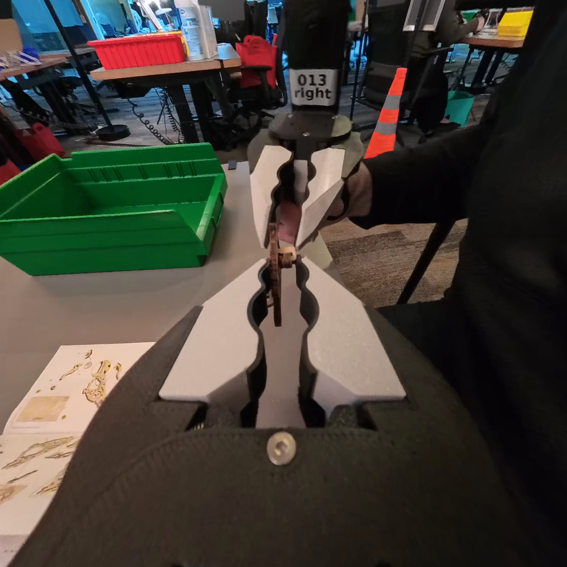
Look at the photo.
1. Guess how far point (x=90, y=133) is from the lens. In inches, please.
About 121.0in from the camera.
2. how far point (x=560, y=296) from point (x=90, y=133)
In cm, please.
Around 440.9cm.
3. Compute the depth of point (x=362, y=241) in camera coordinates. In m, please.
It's 1.406m away.
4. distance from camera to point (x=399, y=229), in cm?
Maybe 145.9cm.
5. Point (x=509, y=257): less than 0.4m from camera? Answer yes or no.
Yes
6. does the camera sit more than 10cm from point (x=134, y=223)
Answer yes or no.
Yes
